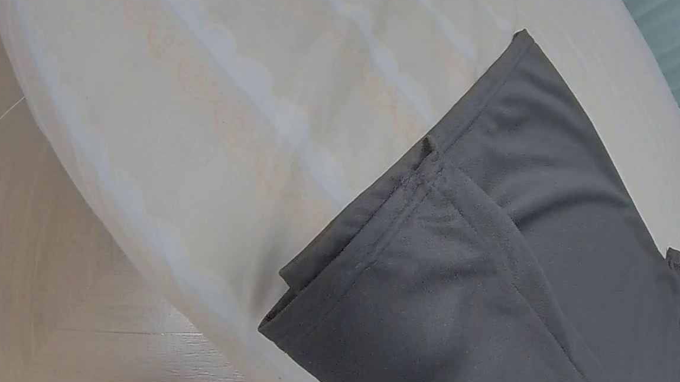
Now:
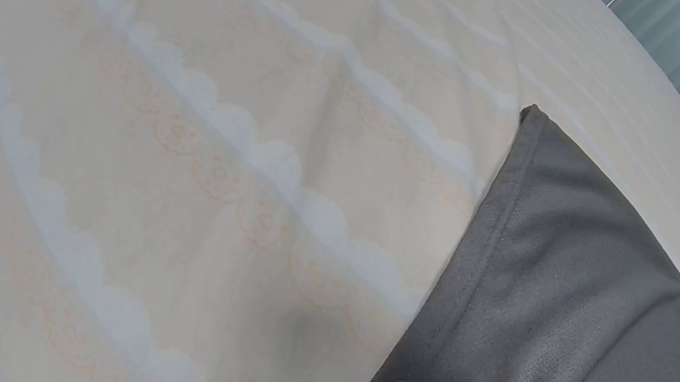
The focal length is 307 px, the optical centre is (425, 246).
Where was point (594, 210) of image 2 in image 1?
[559, 111]
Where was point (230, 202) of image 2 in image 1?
[328, 30]
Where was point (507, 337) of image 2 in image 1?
[491, 159]
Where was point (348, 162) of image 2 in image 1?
[399, 30]
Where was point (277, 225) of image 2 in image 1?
[356, 50]
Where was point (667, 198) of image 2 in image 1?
[626, 138]
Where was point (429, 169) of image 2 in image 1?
[448, 49]
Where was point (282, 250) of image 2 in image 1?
[358, 64]
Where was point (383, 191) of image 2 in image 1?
[419, 52]
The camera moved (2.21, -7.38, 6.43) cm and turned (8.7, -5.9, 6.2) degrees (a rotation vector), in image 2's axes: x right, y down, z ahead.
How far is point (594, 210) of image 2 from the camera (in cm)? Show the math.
Match in image 1: (559, 111)
Lens distortion: too large to triangulate
Estimated depth ≈ 19.4 cm
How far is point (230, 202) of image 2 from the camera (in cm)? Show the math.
Match in image 1: (328, 30)
Lens distortion: too large to triangulate
Estimated depth ≈ 10.0 cm
